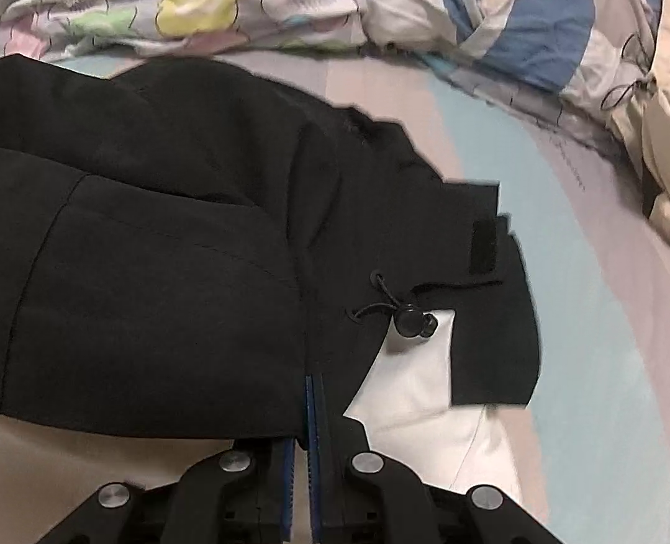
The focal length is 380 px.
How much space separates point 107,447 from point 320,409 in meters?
0.110

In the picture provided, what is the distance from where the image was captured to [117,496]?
0.183 feet

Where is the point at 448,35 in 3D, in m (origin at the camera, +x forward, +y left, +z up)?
(0.432, -0.160, 0.322)

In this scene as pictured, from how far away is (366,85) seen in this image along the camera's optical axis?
1.477 feet

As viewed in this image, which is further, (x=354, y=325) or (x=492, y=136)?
(x=492, y=136)

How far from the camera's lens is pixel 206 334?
0.090 metres

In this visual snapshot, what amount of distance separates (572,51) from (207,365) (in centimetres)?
57.1

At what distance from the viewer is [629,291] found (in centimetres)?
29.8

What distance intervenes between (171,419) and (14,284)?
2.01 inches

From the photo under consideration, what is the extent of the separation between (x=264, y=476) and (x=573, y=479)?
0.198 m

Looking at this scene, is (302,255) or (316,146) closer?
(302,255)

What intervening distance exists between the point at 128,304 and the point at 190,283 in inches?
0.69

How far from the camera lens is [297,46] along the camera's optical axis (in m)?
0.473

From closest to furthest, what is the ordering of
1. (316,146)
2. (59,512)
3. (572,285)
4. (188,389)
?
1. (188,389)
2. (59,512)
3. (316,146)
4. (572,285)

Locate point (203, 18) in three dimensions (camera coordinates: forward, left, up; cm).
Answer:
(39.6, 16.1, 33.3)

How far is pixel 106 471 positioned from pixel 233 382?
9.9 centimetres

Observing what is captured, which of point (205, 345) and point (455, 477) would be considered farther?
point (455, 477)

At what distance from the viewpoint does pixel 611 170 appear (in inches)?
18.57

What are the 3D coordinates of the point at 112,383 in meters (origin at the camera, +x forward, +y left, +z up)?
(0.074, 0.050, -0.025)

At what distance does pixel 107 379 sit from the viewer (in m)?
0.074

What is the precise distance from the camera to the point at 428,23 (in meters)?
0.428

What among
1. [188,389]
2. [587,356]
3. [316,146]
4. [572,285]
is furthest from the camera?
[572,285]

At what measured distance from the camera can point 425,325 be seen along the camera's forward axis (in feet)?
0.562
